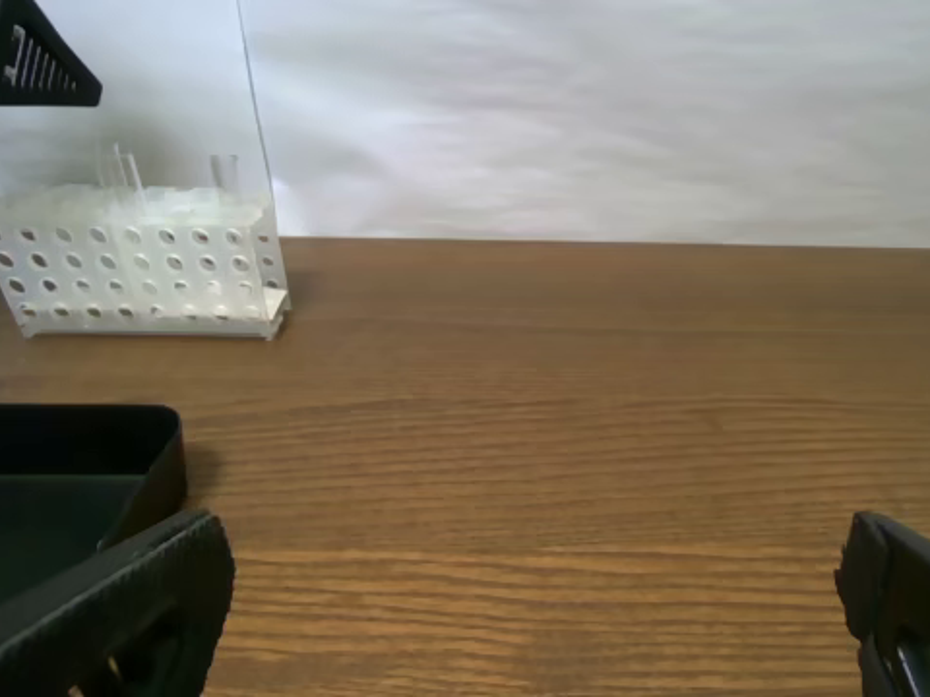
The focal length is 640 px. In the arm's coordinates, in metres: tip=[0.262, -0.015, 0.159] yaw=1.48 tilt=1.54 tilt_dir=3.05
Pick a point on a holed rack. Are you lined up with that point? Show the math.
Holed rack: pixel (132, 272)
Where the gripper would land if it went straight down: below the picture
Error right in the picture ≈ -0.275 m
Error up in the picture ≈ 0.319 m
Picture right, in the arm's axes = (cos(yaw), sin(yaw)) = (cos(1.48), sin(1.48)) = (0.091, 0.996)
Picture up, in the arm's axes = (-sin(yaw), cos(yaw)) = (-0.996, 0.091)
Move = error right × picture right + error up × picture up = -0.275 × (0.091, 0.996) + 0.319 × (-0.996, 0.091) = (-0.343, -0.245) m
Target = tip + move = (0.262, -0.015) + (-0.343, -0.245) = (-0.081, -0.260) m
Length of the move = √((-0.343)² + (-0.245)²) = 0.422 m
Lined up (within 0.02 m)? 0.422 ≥ 0.02, so no
